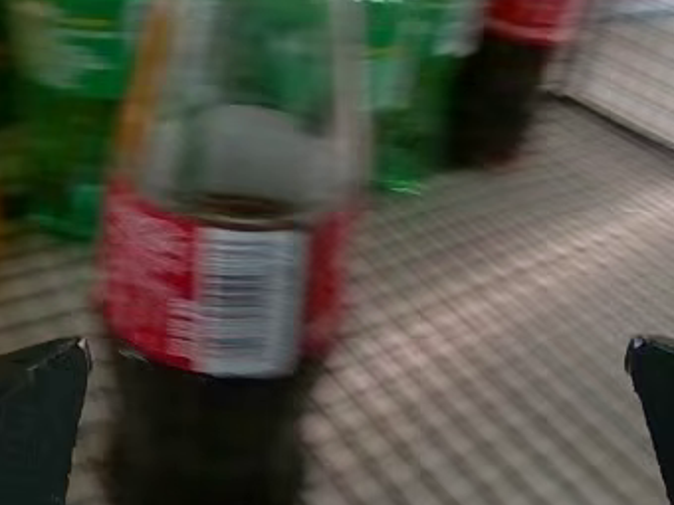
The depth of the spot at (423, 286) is 0.313m.
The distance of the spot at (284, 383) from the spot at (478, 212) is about 0.220m.
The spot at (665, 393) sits 0.095m from the camera.
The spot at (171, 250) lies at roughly 0.145m from the camera.
